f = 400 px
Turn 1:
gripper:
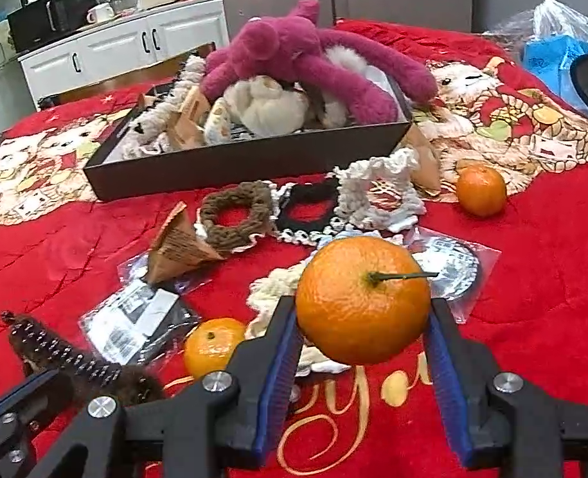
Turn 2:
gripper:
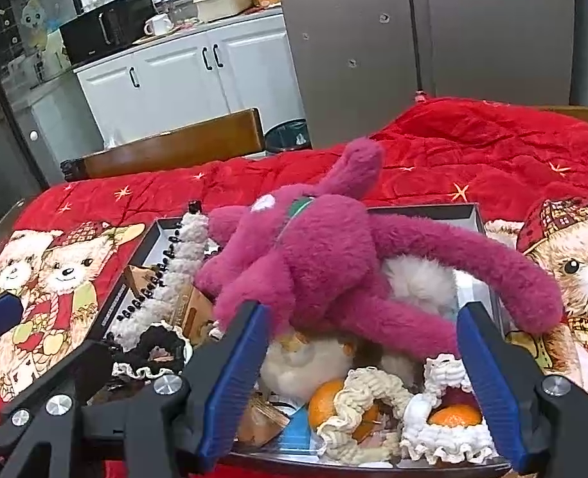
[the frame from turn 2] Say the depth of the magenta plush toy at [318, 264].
About 19.7 cm.
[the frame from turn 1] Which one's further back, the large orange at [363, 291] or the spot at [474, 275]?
The spot at [474, 275] is farther.
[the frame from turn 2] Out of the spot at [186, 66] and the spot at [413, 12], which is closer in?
The nearer one is the spot at [413, 12].
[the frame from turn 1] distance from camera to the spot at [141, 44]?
Approximately 165.1 cm.
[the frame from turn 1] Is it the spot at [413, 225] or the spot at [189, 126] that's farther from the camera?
The spot at [189, 126] is further.
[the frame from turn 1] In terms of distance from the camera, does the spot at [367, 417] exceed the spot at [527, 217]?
Nope.
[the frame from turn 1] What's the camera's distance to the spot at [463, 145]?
About 32.9 cm.
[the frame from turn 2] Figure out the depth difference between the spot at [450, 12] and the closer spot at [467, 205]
Close to 62.4 cm.
